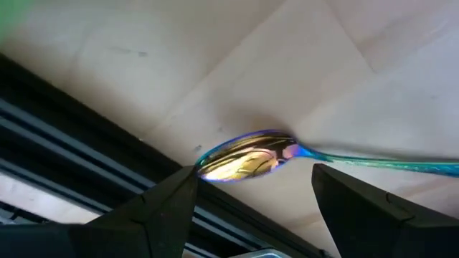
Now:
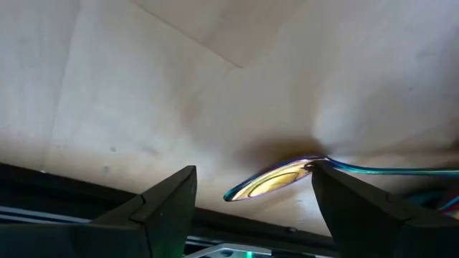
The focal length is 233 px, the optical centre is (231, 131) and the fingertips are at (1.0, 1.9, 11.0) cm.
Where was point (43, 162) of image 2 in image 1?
[148, 131]
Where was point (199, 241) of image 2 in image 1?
[247, 242]
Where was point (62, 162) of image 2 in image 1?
[163, 134]
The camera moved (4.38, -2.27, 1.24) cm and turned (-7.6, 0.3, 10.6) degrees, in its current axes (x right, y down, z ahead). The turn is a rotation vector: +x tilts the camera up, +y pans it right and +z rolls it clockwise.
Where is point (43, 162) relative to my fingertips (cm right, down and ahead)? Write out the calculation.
Same point in image 1: (148, 131)
Lens distortion: small
With the camera's turn undone = (148, 131) rotated by (7.6, -0.3, -10.6) degrees = (145, 116)
Parallax in x = 145 - 43 = 102 px
Pixels from centre = 145 - 231 = -86 px
Depth = (focal length · move right - pixels from centre · move ahead) / parallax = (233 · 4.38 - (-86) · 1.24) / 102 = (1020.54 - (-106.64)) / 102 = 1127.18 / 102 = 11.1 cm
Right of the camera = (x - centre x) · depth / focal length = (43 - 231) · 11.1 / 233 = -9.0 cm
Down from the camera = (y - centre y) · depth / focal length = (162 - 131) · 11.1 / 233 = 1.5 cm
Offset = (right, down, depth) - fingertips = (-9.0, 1.5, 11.1) - (1.0, 1.9, 11.0) = (-10.0, -0.4, 0.1) cm
If I closed now, would that point be between the fingertips? no
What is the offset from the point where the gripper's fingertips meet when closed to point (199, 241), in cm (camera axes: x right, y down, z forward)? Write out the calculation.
Same point in image 1: (247, 242)
Lens distortion: small
With the camera's turn undone = (247, 242) rotated by (7.6, -0.3, -10.6) degrees = (261, 202)
Parallax in x = 261 - 199 = 62 px
Pixels from centre = 261 - 231 = 30 px
Depth = (focal length · move right - pixels from centre · move ahead) / parallax = (233 · 4.38 - 30 · 1.24) / 62 = (1020.54 - 37.2) / 62 = 983.34 / 62 = 15.9 cm
Right of the camera = (x - centre x) · depth / focal length = (199 - 231) · 15.9 / 233 = -2.2 cm
Down from the camera = (y - centre y) · depth / focal length = (241 - 131) · 15.9 / 233 = 7.5 cm
Offset = (right, down, depth) - fingertips = (-2.2, 7.5, 15.9) - (1.0, 1.9, 11.0) = (-3.2, 5.6, 4.9) cm
If I closed now, would that point be between the fingertips? no
